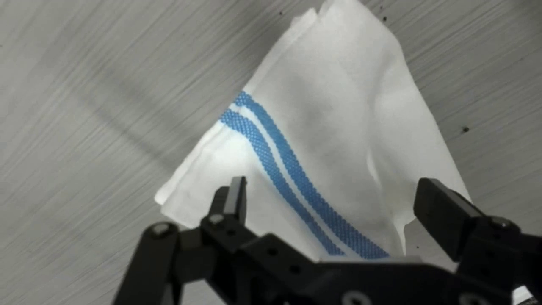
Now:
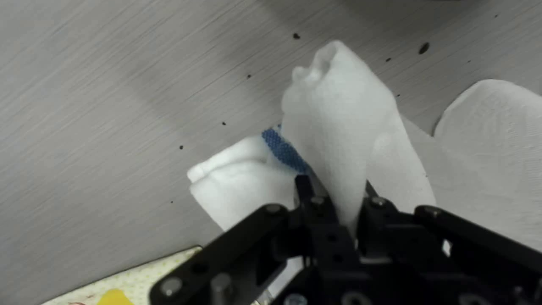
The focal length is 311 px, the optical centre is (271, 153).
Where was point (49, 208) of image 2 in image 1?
hidden
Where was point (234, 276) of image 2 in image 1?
on the gripper
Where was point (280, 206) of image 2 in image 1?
on the gripper
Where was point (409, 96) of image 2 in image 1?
out of view
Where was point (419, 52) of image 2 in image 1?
out of view
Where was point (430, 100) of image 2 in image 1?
out of view
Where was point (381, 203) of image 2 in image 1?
on the gripper
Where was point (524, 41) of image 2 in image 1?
out of view
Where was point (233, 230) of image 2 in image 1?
on the gripper
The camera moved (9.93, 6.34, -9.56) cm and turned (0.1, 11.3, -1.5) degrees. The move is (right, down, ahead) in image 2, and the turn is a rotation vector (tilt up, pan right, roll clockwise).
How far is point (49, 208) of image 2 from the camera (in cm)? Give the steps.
Match in image 1: hidden, so can't triangulate
Depth by eye ≈ 36.8 cm
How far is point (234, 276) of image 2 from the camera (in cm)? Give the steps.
Match in image 1: it moves with the camera, so can't triangulate
Depth by eye ≈ 8.9 cm
